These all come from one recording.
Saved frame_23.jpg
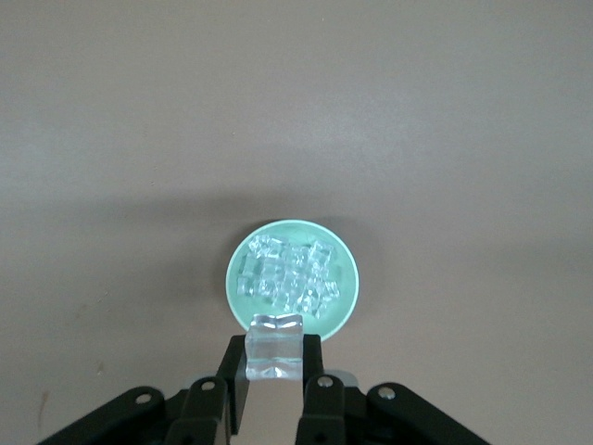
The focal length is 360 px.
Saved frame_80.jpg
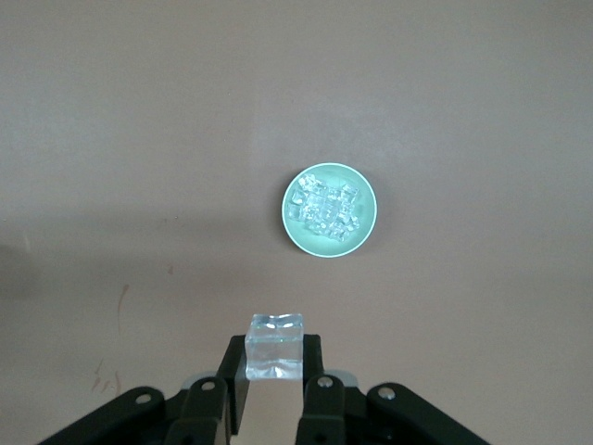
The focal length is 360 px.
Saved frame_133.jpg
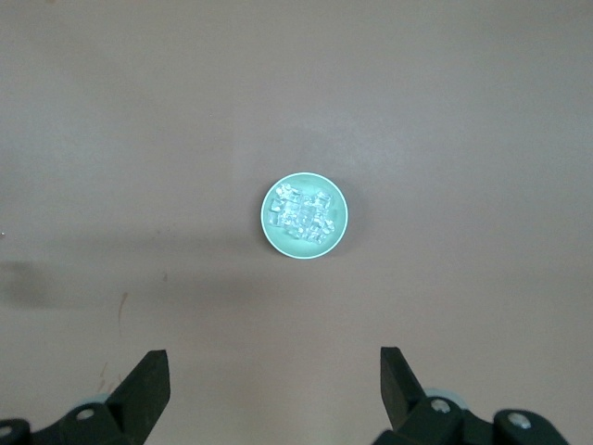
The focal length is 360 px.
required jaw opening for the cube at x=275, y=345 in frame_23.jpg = 2.3 centimetres
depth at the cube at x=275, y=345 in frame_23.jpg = 14.6 centimetres
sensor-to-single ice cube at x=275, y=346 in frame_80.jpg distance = 14.4 centimetres
